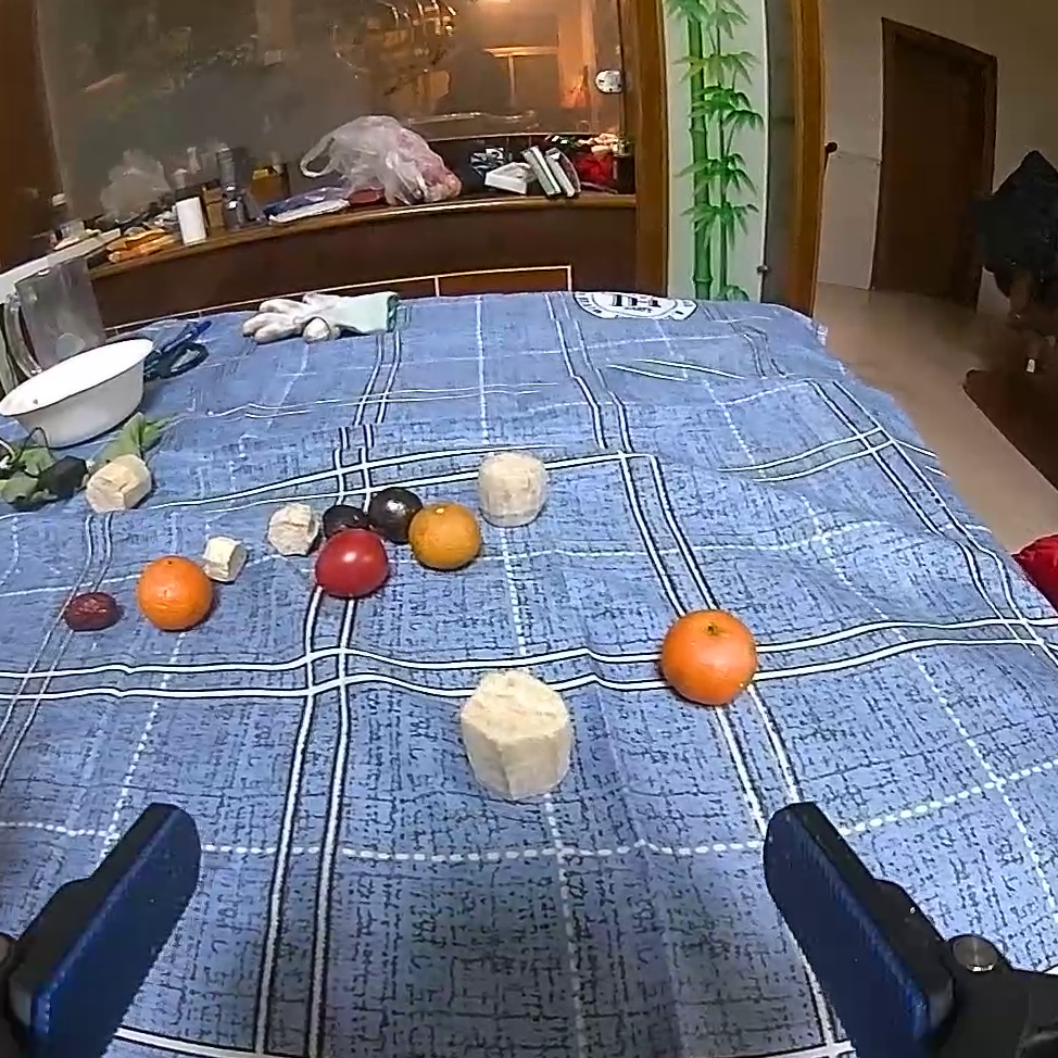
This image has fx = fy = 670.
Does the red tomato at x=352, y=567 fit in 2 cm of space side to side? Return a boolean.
False
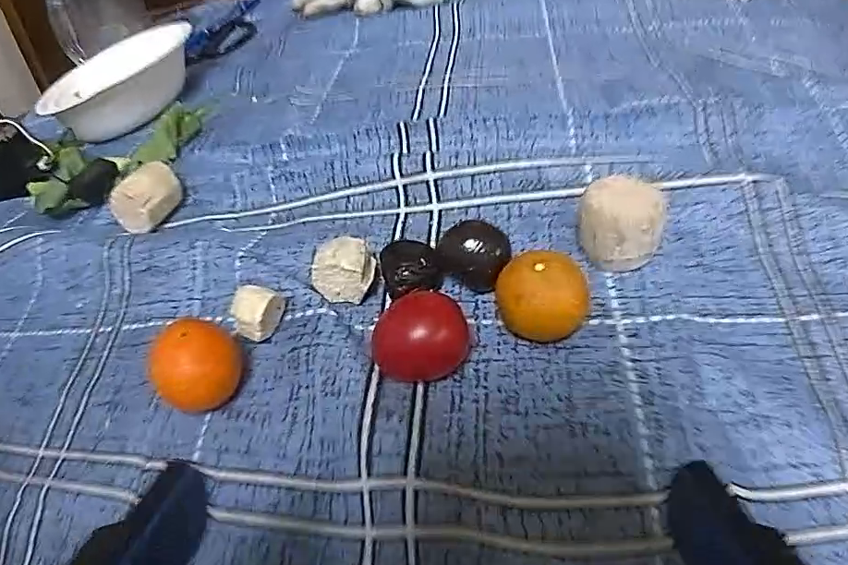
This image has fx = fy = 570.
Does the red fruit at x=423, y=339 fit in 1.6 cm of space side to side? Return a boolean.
False
